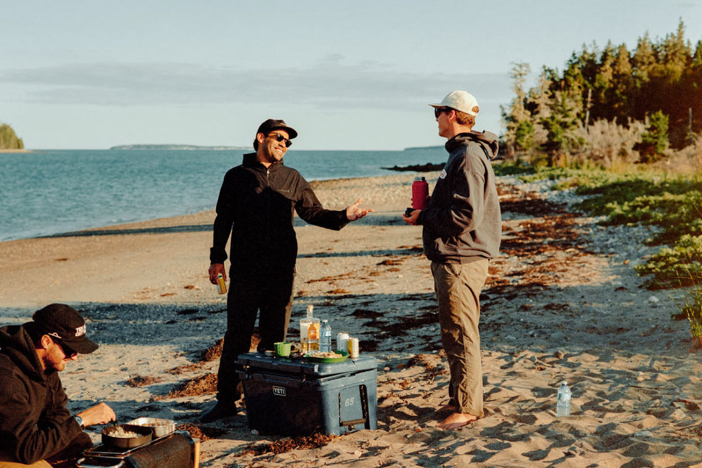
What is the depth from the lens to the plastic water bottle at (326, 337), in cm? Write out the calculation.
Edge pixels: (325, 319), (325, 352)
Real size across the line of sight ≈ 25.2 cm
Apparent size = 352 − 319 = 33 px
Focal length ≈ 770 px
Depth = focal length × real size ÷ apparent size = 770 × 25.2 ÷ 33 = 588.0 cm
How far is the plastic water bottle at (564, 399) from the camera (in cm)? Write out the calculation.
Edge pixels: (564, 381), (563, 416)
Real size across the line of sight ≈ 25.9 cm
Apparent size = √((564 − 563)² + (416 − 381)²) = 35 px
Depth = focal length × real size ÷ apparent size = 770 × 25.9 ÷ 35 = 569.8 cm
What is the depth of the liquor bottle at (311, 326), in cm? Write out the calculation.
Edge pixels: (308, 304), (308, 353)
Real size across the line of sight ≈ 36.4 cm
Apparent size = 353 − 304 = 49 px
Depth = focal length × real size ÷ apparent size = 770 × 36.4 ÷ 49 = 572.0 cm
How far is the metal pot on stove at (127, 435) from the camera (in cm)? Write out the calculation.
Edge pixels: (101, 438), (153, 436)
Real size across the line of sight ≈ 29.3 cm
Apparent size = √((153 − 101)² + (438 − 436)²) = 52 px
Depth = focal length × real size ÷ apparent size = 770 × 29.3 ÷ 52 = 433.9 cm
